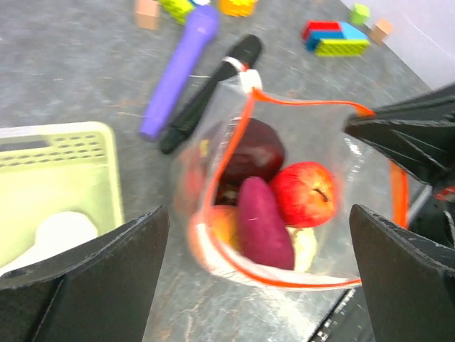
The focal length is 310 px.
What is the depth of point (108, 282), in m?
0.090
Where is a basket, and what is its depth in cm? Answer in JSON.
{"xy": [34, 173], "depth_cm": 37.5}
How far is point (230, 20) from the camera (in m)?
0.534
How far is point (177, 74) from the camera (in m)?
0.435
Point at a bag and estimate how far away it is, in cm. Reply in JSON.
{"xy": [221, 245], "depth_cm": 23.4}
